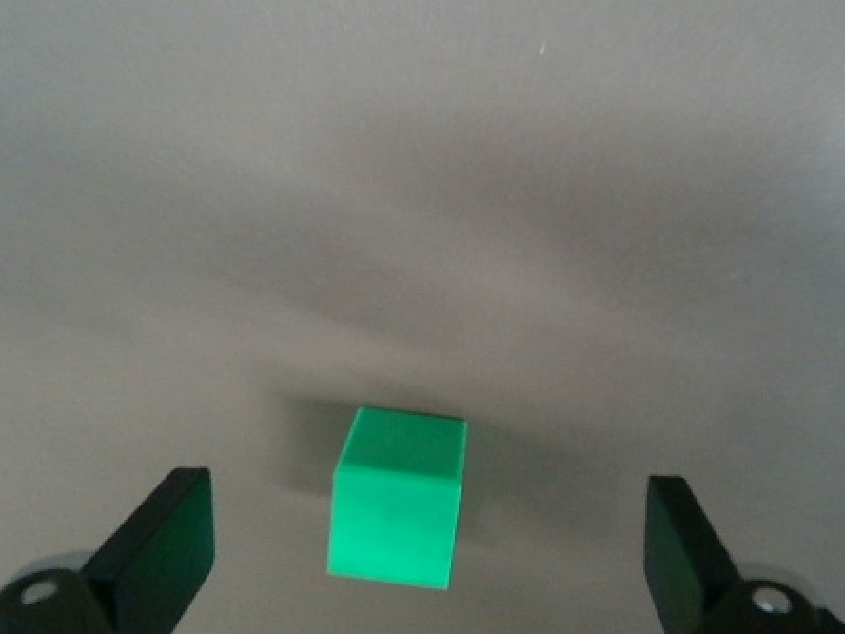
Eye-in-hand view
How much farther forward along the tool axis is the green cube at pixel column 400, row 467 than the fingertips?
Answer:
2.1 centimetres
